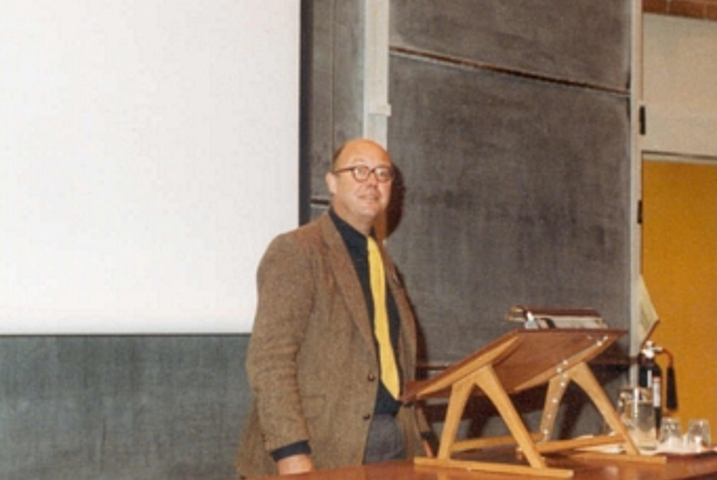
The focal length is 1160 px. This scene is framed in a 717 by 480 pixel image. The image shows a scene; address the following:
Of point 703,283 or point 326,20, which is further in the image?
point 703,283

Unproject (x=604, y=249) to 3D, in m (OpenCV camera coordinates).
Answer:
(0.92, 0.04, 4.32)

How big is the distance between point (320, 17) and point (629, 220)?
1.56 m

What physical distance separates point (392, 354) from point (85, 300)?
776mm

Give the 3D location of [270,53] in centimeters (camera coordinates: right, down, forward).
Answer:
(-25, -53, 334)

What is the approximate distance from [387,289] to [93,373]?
0.78 metres

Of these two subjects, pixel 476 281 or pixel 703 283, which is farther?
pixel 703 283

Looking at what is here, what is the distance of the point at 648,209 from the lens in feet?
18.6

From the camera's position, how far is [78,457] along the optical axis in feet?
9.58

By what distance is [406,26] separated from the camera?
372 centimetres

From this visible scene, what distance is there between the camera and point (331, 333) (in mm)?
2826

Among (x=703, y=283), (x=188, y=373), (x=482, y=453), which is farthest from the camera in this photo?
(x=703, y=283)

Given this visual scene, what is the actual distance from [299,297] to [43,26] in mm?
906

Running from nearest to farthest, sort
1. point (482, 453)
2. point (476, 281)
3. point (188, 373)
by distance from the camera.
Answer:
point (482, 453) < point (188, 373) < point (476, 281)

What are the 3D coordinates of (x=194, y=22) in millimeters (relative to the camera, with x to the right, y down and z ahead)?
(-443, -588, 3173)

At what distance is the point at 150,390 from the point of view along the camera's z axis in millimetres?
3076

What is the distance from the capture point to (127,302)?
299 cm

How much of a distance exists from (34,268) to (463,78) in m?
1.68

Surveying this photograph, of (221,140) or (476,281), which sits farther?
(476,281)

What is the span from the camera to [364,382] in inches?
110

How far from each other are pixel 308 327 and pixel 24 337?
27.2 inches

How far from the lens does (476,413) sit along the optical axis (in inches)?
155

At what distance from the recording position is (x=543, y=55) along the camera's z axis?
4.16 meters
